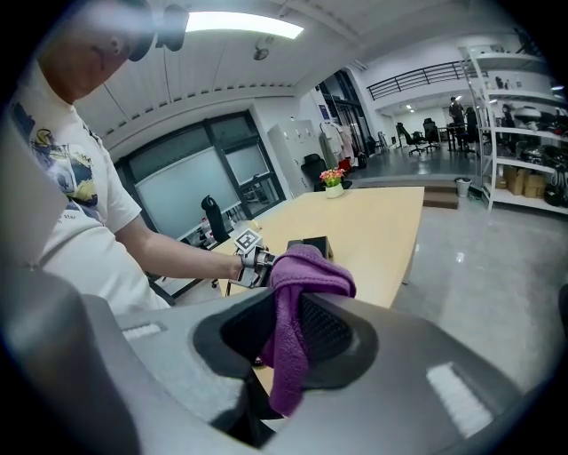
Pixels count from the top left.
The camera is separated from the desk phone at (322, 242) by thirty-six centimetres.
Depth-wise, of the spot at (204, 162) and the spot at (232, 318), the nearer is the spot at (232, 318).
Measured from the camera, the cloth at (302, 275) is nine centimetres away.
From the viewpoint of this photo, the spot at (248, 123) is two hundred thirty-six centimetres away.
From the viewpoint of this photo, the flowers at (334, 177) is eighty centimetres away.
